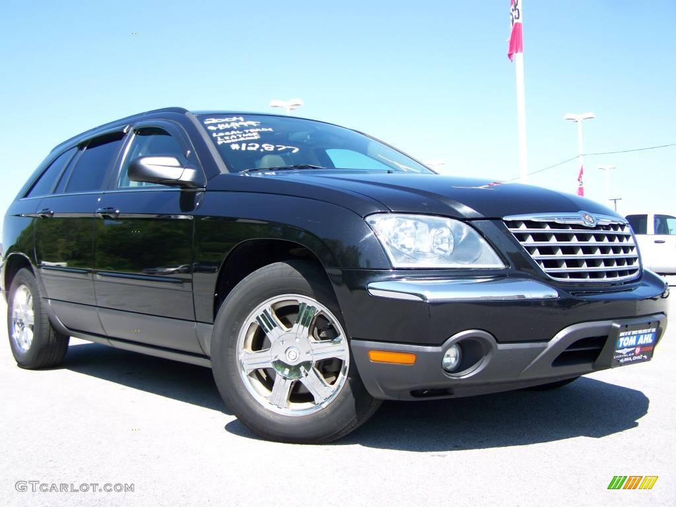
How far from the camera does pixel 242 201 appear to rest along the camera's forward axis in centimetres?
353

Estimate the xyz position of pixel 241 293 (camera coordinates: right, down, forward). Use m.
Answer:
(-0.46, 0.19, 3.38)

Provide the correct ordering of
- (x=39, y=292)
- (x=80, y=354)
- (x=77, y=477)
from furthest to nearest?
1. (x=80, y=354)
2. (x=39, y=292)
3. (x=77, y=477)

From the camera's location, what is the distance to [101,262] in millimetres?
4383

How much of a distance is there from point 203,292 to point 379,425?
1.11 metres

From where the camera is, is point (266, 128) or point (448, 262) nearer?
point (448, 262)

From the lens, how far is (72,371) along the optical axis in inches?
211

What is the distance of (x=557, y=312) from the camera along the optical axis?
9.73ft

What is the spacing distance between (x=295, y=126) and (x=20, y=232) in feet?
8.22

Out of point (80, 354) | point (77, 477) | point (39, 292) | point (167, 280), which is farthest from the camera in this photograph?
point (80, 354)

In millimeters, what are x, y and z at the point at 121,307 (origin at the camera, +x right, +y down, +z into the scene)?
(-1280, 318, 4250)

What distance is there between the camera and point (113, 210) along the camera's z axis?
436cm

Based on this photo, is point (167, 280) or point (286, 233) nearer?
point (286, 233)

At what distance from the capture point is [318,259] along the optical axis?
3236 mm

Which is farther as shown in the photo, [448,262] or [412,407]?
[412,407]

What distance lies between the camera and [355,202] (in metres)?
3.07

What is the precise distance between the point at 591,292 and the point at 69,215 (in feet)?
11.3

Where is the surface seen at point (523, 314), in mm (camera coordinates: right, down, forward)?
(755, 248, 2918)

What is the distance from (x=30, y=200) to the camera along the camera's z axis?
222 inches

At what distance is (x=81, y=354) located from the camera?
20.2 ft

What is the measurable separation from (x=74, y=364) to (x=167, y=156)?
8.66 feet

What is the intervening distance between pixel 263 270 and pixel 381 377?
817mm

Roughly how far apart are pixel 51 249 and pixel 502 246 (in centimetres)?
337
